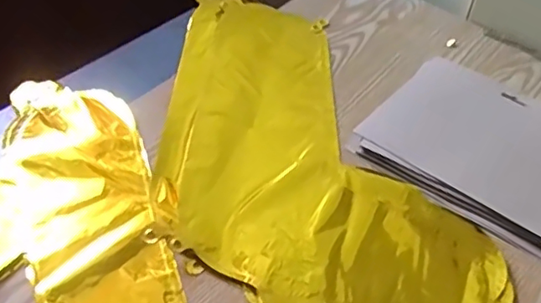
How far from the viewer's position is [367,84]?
0.647 m

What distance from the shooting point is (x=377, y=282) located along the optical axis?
462 mm

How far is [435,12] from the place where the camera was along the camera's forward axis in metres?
0.753

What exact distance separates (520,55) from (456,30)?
7.9 centimetres

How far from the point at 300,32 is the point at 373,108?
0.148 m

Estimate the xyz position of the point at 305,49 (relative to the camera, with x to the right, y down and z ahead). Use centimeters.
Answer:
(4.0, -11.7, 67.9)

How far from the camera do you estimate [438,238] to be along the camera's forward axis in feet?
1.634

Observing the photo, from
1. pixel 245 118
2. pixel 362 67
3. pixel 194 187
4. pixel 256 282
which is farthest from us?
pixel 362 67

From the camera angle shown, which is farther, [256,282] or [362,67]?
[362,67]

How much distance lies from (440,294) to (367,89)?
256mm

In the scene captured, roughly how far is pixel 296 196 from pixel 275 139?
0.247 feet

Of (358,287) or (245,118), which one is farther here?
(245,118)

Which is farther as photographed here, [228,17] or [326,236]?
[228,17]

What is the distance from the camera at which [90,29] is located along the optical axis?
3.721 ft

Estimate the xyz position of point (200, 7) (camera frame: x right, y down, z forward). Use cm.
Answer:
(-8.2, -17.0, 69.2)

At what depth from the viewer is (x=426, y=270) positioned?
18.64 inches

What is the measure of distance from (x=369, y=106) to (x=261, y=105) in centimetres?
11.3

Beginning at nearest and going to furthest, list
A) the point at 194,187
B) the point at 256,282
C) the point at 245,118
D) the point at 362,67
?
1. the point at 256,282
2. the point at 194,187
3. the point at 245,118
4. the point at 362,67

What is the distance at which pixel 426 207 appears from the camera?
522mm

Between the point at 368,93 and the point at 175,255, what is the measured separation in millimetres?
289

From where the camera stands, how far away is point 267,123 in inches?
23.18

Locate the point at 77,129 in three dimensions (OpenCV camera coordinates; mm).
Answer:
(-195, -22, 593)

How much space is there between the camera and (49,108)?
0.588 metres
